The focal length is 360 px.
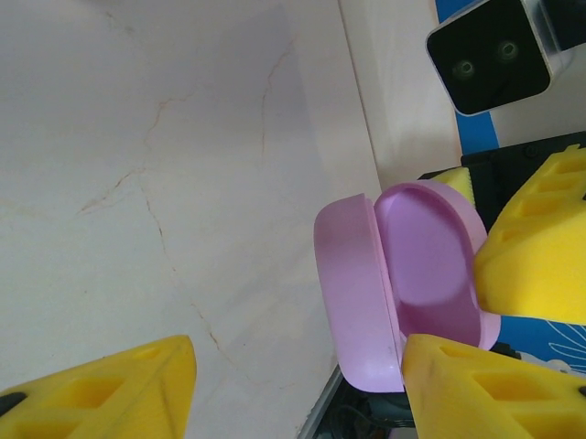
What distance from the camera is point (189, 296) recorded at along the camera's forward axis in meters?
0.212

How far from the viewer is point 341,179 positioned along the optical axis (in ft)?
1.456

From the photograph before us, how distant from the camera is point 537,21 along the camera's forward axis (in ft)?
0.421

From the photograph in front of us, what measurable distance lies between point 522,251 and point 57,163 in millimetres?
179

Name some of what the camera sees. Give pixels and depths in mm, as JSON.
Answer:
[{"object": "purple charging case", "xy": [403, 293], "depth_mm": 110}]

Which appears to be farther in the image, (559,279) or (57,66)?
(57,66)

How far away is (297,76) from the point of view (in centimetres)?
38.0

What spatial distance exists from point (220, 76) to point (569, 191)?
23.4cm

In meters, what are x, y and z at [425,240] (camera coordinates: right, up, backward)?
(0.038, -0.006, -0.105)

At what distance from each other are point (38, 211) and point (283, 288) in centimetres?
19.0

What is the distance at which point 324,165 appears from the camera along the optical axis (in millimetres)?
408

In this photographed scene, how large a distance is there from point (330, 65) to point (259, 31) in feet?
0.548

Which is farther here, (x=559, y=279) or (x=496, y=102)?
(x=496, y=102)

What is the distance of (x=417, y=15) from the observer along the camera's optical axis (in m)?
0.554

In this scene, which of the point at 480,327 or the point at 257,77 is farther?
the point at 257,77

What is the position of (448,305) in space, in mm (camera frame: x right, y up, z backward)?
(44, -24, -102)

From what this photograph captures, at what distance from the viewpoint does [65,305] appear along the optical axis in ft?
0.499

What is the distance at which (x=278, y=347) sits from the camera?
0.926ft
